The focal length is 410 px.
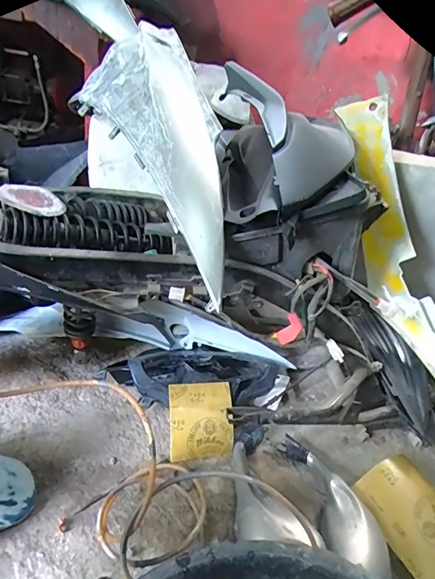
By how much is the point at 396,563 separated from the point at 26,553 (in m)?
0.546

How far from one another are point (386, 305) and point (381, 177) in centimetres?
32.1

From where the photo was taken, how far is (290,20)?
140.6 centimetres

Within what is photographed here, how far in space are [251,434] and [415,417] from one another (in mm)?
292

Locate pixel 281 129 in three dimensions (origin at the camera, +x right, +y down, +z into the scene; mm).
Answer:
(91, -229, 587)

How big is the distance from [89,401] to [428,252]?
2.720 feet

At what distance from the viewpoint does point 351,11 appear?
65.4 centimetres

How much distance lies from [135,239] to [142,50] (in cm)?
33.0

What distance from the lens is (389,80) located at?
1.445 metres

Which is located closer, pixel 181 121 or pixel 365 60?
pixel 181 121

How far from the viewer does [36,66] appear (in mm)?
1362

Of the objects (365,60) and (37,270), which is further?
(365,60)

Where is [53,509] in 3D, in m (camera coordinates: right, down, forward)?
(-0.257, 0.344, 0.643)

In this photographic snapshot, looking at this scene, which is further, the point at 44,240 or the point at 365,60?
the point at 365,60

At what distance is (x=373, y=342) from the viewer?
2.702 ft

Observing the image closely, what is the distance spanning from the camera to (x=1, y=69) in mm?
1324

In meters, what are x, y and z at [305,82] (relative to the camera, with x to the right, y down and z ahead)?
(0.322, -0.758, 1.502)

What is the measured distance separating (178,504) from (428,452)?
0.511 m

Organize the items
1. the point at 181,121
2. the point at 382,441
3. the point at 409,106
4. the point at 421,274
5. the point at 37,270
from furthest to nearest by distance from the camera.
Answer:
the point at 409,106, the point at 421,274, the point at 382,441, the point at 181,121, the point at 37,270

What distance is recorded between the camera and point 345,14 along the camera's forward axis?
655 millimetres

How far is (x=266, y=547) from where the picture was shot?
1.511 feet

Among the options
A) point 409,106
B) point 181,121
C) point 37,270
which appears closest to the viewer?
point 37,270

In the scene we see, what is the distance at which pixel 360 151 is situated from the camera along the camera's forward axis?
85.9 centimetres
